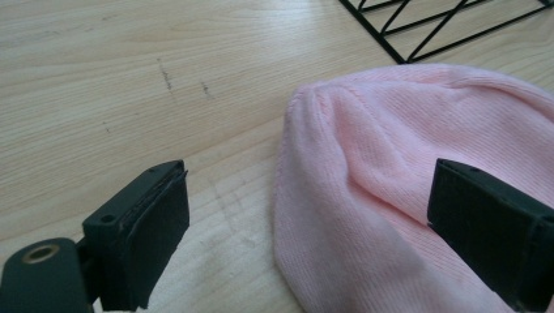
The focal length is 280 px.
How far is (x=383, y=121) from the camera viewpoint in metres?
0.138

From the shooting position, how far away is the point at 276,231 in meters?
0.142

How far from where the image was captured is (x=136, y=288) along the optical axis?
6.5 cm

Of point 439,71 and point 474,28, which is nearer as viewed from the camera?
point 439,71

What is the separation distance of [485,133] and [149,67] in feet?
0.678

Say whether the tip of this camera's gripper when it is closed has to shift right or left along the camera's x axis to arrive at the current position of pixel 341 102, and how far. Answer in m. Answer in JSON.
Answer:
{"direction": "right", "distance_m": 0.021}

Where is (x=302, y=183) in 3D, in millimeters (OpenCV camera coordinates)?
(11, 12, 128)

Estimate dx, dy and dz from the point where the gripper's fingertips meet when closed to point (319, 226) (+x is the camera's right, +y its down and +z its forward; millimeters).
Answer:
(8, 23, 8)

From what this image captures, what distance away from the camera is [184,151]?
0.543 feet

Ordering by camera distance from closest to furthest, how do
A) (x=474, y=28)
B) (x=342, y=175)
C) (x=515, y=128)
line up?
(x=342, y=175), (x=515, y=128), (x=474, y=28)

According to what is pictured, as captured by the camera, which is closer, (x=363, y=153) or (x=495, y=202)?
(x=495, y=202)

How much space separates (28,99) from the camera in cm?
17.2

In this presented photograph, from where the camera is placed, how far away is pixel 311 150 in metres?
0.125

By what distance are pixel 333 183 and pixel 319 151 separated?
0.050 feet

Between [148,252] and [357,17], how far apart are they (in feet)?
0.776

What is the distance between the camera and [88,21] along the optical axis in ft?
0.679

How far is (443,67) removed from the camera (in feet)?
0.482

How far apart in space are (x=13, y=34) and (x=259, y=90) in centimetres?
17.5

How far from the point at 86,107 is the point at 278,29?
145mm

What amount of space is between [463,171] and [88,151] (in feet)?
0.590

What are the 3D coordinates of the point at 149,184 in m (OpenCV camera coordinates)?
(-0.035, 0.008, 0.078)

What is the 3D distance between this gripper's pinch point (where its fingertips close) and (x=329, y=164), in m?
0.015

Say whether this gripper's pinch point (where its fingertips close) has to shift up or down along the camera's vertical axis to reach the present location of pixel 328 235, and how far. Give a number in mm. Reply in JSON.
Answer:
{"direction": "down", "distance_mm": 26}

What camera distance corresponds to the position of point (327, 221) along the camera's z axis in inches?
4.65

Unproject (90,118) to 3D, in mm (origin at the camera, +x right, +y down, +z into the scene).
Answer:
(-113, -23, 170)

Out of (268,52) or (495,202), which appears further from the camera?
(268,52)

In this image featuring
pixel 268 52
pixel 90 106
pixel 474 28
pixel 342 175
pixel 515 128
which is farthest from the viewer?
pixel 474 28
